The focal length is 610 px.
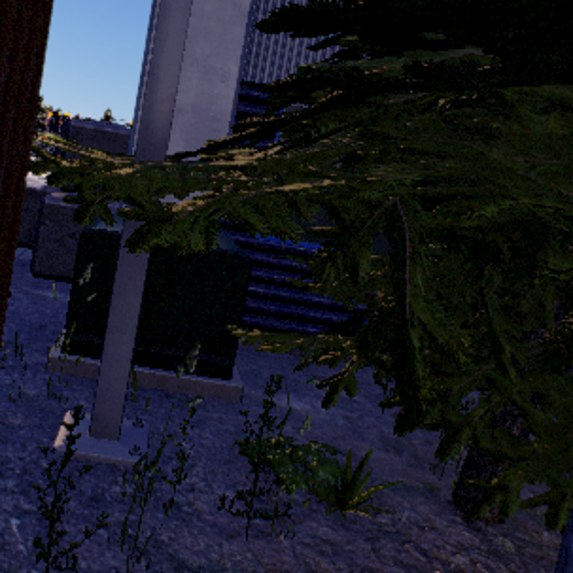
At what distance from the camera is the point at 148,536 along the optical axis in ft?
9.63

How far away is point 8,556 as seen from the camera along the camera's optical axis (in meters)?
2.56

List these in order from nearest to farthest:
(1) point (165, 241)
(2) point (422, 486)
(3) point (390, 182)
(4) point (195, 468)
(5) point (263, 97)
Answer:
1. (3) point (390, 182)
2. (1) point (165, 241)
3. (4) point (195, 468)
4. (2) point (422, 486)
5. (5) point (263, 97)

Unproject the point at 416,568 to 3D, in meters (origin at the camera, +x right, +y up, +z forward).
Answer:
(0.58, -1.33, 3.31)

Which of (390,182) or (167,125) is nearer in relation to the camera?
(390,182)

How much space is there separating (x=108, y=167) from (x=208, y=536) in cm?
184

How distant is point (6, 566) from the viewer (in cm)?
252

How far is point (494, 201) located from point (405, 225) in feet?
3.42

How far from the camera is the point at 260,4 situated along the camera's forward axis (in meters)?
5.90

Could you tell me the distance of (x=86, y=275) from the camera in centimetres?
390

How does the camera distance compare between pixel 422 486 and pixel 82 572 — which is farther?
pixel 422 486

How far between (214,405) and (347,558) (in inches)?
64.0

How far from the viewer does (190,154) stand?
3952 mm

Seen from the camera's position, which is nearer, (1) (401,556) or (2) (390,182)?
(2) (390,182)

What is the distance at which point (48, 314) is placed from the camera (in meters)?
5.85

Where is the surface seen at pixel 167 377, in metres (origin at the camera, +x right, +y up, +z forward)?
(-0.92, -0.67, 4.61)

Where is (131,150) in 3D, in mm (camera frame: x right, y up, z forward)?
(-1540, 1355, 5710)

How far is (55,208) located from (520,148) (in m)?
5.54

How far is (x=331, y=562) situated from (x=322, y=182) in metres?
1.93

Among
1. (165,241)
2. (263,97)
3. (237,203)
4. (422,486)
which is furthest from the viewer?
(263,97)

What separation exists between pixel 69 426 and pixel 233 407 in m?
2.41

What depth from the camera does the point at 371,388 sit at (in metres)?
5.91

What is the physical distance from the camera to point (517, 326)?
2.93 metres
